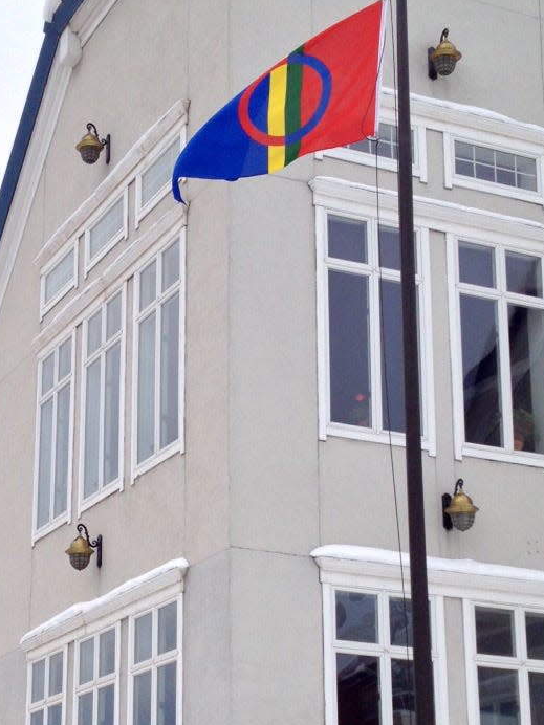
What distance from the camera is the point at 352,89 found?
38.7ft

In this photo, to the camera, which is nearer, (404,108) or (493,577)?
(404,108)

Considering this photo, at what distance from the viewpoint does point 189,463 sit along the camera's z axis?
1430 cm

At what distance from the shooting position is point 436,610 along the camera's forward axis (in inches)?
545

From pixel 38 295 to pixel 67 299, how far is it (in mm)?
1192

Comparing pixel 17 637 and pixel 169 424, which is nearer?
pixel 169 424

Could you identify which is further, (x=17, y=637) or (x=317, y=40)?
(x=17, y=637)

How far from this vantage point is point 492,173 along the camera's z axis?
52.8 feet

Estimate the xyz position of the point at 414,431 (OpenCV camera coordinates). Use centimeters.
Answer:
(93, 45, 1022)

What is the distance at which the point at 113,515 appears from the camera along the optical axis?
16.0m

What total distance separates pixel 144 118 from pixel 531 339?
4.85 meters

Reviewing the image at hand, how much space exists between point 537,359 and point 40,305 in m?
6.83

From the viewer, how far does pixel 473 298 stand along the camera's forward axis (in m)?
15.5

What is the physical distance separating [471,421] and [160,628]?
356cm

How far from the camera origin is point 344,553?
44.1 ft

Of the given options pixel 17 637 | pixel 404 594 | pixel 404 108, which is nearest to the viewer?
pixel 404 108

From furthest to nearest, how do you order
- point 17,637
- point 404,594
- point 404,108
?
1. point 17,637
2. point 404,594
3. point 404,108

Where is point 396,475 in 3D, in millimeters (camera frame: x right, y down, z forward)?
(1144, 1038, 14238)

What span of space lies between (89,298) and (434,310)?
4.48 meters

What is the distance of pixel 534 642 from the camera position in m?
14.3

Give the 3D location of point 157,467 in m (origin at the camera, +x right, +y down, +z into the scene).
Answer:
(-1.12, 1.03, 15.05)

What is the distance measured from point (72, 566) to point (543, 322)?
553 centimetres

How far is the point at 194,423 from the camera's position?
1431 centimetres
